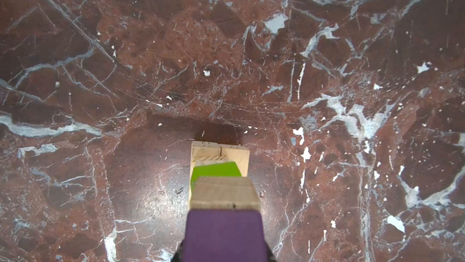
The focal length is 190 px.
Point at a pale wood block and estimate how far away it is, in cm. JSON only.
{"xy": [219, 193], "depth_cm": 8.6}
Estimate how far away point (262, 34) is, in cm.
18.2
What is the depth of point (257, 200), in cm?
8.1
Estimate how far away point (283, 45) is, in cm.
18.4
